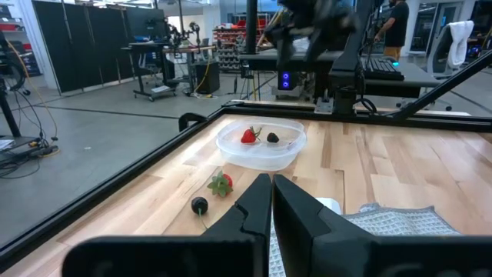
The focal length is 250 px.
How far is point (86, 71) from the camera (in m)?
4.193
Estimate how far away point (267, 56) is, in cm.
104.3
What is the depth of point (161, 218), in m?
0.352
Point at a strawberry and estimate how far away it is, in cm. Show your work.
Location: (221, 185)
Edges: (212, 191), (231, 178)
Size in the image = √((231 − 212)² + (191 − 178)²) = 23 px
Real size ≈ 3.7 cm
Depth = focal length × real size ÷ size in the image = 250 × 3.7 ÷ 23 = 40.2 cm
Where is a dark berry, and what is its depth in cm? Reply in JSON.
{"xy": [198, 202], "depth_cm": 35.8}
